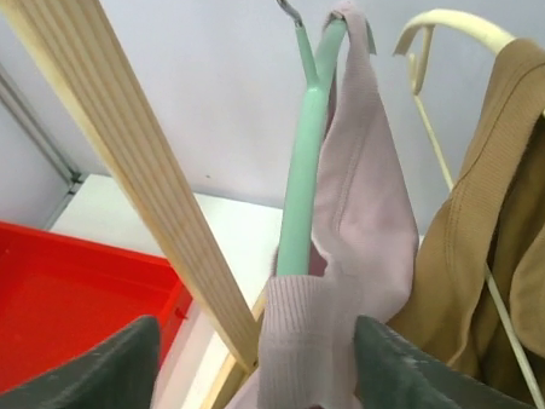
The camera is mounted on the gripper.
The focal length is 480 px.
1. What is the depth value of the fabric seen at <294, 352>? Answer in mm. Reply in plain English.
About 148 millimetres from the camera.
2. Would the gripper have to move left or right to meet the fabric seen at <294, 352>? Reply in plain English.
That's right.
